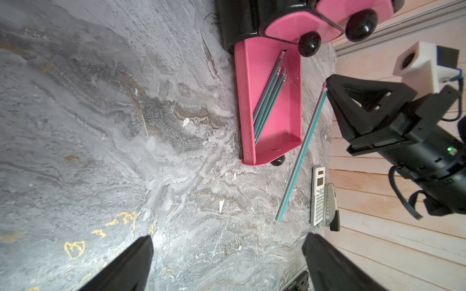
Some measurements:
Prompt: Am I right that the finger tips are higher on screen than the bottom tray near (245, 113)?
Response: no

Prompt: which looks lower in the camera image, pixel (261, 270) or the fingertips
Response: pixel (261, 270)

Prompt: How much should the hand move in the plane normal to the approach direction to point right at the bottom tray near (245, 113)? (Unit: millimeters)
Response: right: 25 millimeters and up: 22 millimeters

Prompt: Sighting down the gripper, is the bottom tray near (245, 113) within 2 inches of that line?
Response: yes

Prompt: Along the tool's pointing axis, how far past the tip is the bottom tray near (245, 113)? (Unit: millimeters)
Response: 174 millimeters

